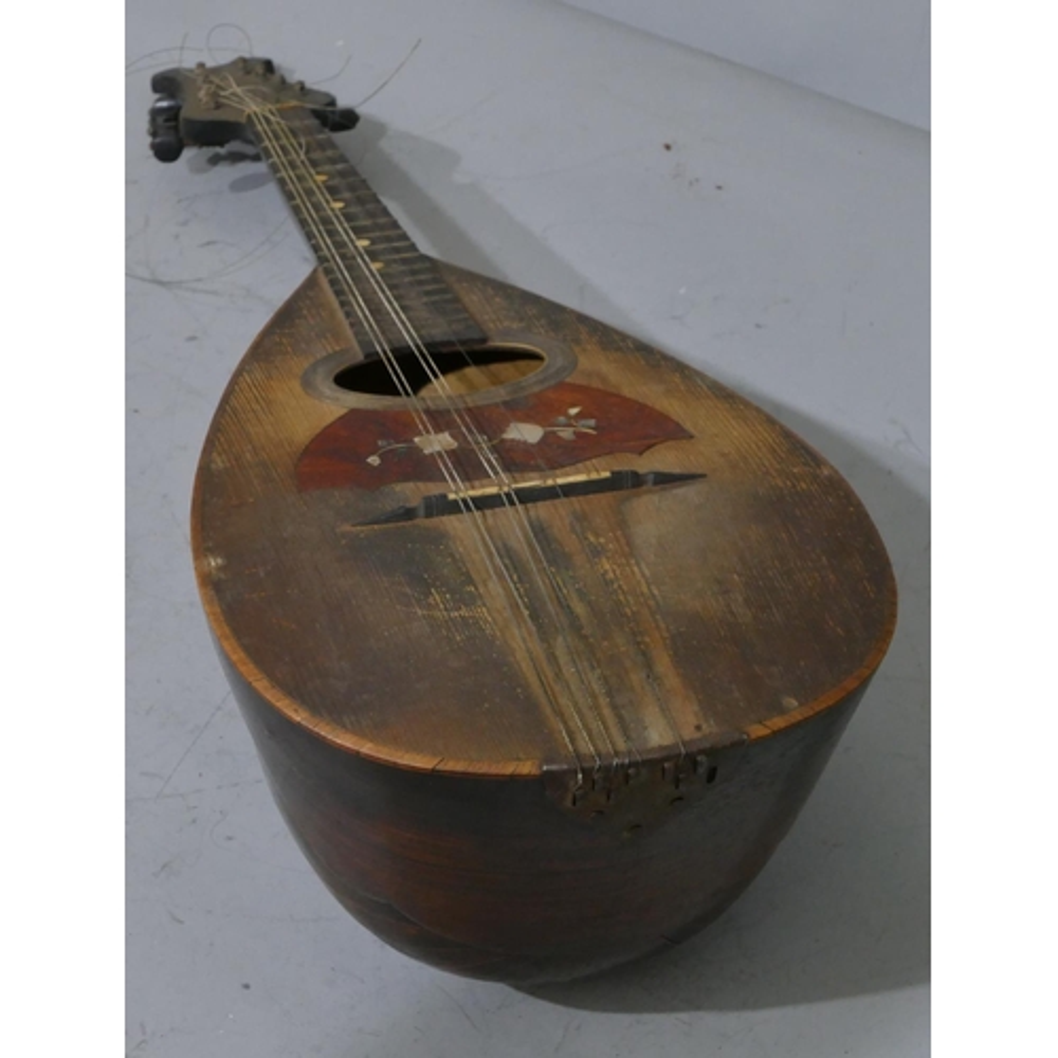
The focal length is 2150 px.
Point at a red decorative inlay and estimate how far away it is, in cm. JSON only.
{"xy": [483, 439], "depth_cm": 78.9}
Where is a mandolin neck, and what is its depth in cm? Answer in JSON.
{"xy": [360, 242], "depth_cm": 90.9}
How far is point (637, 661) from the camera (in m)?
0.697
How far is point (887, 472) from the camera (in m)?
0.943
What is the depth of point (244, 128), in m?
1.051
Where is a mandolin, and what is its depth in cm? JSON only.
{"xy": [506, 587], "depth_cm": 72.1}
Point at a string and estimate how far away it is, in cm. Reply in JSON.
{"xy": [455, 407], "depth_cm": 80.6}
